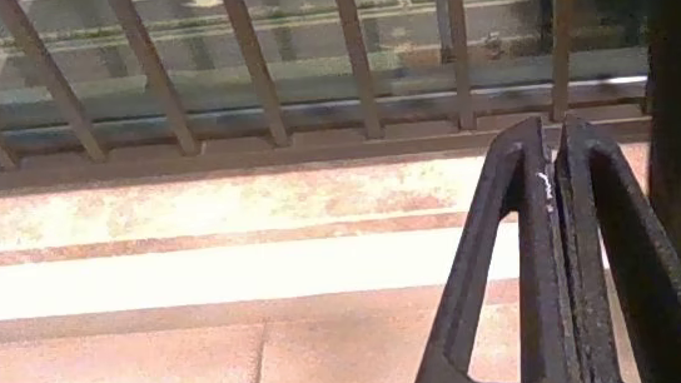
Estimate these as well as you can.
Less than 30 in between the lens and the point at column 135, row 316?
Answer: nope
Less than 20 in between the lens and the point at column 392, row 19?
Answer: nope
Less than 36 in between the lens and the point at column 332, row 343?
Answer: nope
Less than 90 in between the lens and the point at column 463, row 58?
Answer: yep
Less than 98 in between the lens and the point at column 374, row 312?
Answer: yep
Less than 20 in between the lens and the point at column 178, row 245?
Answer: nope
